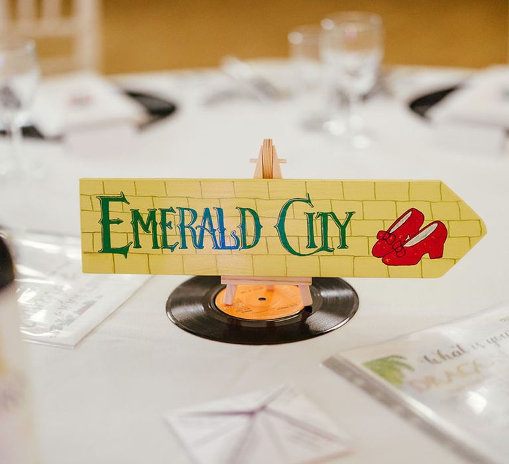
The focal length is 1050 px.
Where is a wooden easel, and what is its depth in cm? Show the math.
Location: (231, 282)
Edge pixels: (267, 138), (267, 290)
Apparent size = 290 - 138 = 152 px
True size ≈ 13.6 cm
Depth = focal length × true size / apparent size = 1050 × 13.6 / 152 = 93.9 cm
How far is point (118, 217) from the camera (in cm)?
94.5
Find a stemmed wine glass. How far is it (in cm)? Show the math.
Location: (352, 65)
Edge pixels: (352, 145), (353, 11)
Apparent size = √((353 - 352)² + (145 - 11)²) = 134 px
True size ≈ 18.6 cm
Depth = focal length × true size / apparent size = 1050 × 18.6 / 134 = 145.7 cm
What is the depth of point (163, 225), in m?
0.943
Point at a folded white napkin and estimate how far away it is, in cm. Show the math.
Location: (81, 105)
Edge pixels: (33, 105), (139, 105)
Apparent size = 139 - 33 = 106 px
True size ≈ 15.6 cm
Depth = focal length × true size / apparent size = 1050 × 15.6 / 106 = 154.5 cm
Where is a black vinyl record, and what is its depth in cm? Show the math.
Location: (252, 331)
Edge pixels: (168, 314), (354, 313)
Apparent size = √((354 - 168)² + (314 - 313)²) = 186 px
True size ≈ 17.4 cm
Depth = focal length × true size / apparent size = 1050 × 17.4 / 186 = 98.2 cm
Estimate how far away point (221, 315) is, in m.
0.970
